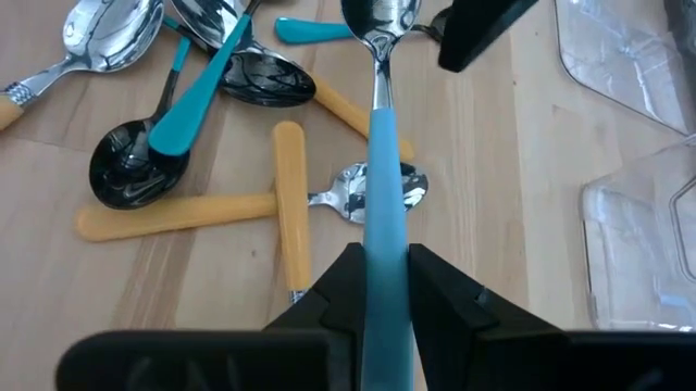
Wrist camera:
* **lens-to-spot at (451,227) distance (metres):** 0.251
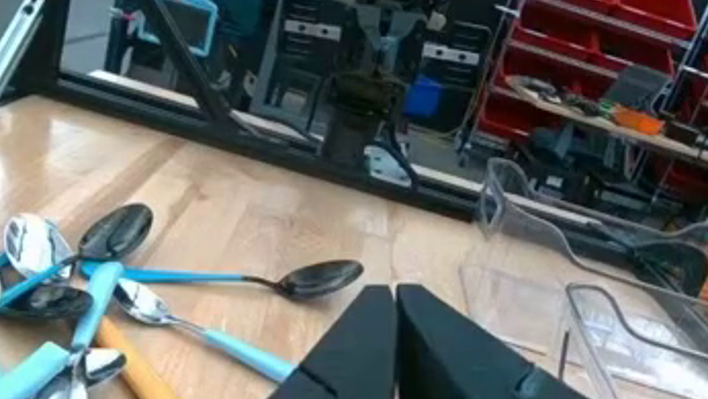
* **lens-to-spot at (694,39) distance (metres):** 4.139
